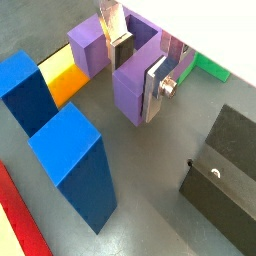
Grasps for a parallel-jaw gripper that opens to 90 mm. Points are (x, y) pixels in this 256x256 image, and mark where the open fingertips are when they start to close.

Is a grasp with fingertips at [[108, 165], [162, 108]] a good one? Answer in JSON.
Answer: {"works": false, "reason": "finger_hits_object"}

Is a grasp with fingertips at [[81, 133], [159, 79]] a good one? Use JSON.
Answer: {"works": false, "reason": "finger_hits_object"}

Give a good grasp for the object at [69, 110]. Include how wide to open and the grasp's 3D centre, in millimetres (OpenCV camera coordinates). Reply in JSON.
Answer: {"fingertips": [[39, 205], [107, 134]], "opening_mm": 59, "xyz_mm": [-34, 20, 112]}

